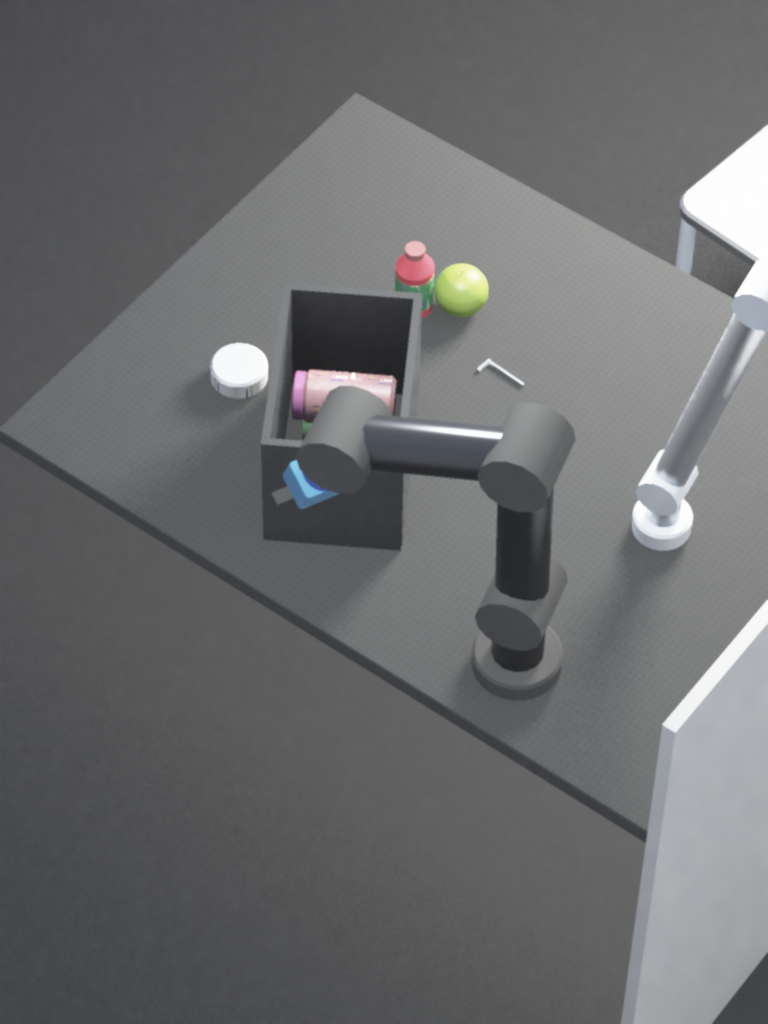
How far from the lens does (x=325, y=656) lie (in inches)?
228.43

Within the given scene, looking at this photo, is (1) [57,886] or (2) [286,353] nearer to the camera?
(2) [286,353]

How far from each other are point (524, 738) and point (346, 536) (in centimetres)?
41.3

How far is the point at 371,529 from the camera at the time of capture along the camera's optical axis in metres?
4.82

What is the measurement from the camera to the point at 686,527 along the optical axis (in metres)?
4.84

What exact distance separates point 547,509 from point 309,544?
0.55m

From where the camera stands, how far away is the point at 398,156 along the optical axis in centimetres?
532.7

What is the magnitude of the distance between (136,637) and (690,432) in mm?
1487

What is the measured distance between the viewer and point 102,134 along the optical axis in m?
6.55

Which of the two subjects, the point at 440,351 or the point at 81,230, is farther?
the point at 81,230

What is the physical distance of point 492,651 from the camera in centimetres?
468.9

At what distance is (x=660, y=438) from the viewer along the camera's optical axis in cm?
498.3

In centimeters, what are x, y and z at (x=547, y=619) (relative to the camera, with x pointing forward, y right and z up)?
(457.3, 22.2, -14.6)

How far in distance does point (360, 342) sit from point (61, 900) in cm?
115.3

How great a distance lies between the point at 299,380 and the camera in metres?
4.83

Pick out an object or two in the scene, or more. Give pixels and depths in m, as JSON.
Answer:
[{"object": "can", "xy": [238, 371], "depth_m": 5.006}]

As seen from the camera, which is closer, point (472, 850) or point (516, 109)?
point (472, 850)

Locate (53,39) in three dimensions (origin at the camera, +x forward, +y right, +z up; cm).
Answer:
(671.2, -65.8, 94.0)
